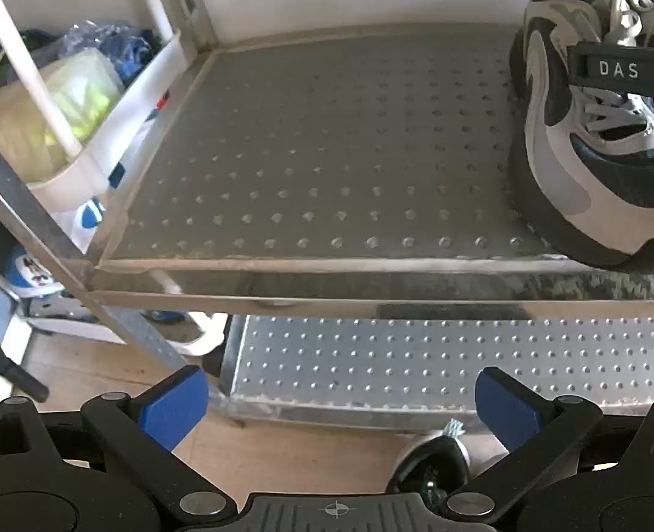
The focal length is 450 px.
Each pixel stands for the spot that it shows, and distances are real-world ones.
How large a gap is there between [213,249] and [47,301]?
0.43 m

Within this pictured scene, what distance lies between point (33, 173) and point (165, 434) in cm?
28.0

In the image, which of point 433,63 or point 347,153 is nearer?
point 347,153

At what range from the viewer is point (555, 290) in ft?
0.70

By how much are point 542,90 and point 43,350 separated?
0.76 m

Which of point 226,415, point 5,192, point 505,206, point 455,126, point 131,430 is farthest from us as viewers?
point 226,415

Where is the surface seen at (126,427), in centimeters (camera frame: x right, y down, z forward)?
(-4.1, 3.3, 8.2)

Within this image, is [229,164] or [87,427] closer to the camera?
[87,427]

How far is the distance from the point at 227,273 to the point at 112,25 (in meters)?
0.31

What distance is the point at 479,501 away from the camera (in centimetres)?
6.0

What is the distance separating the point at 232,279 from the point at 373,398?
0.27 meters

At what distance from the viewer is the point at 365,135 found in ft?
1.00

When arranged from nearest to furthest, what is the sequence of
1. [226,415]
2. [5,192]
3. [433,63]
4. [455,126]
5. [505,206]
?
[5,192]
[505,206]
[455,126]
[433,63]
[226,415]

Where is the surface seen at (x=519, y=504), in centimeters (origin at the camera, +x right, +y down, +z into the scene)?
(3.1, 3.8, 6.1)

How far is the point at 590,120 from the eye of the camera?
0.20m

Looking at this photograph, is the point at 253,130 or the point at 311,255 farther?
the point at 253,130

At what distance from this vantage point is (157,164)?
1.085ft

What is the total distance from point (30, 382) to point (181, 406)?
62.0cm

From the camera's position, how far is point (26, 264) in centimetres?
48.2

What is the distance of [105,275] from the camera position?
273mm

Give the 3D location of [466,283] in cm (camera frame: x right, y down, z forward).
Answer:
(7.1, 0.9, 22.4)

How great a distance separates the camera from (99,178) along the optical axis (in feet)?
1.05

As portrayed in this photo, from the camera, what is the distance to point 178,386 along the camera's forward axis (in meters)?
0.11
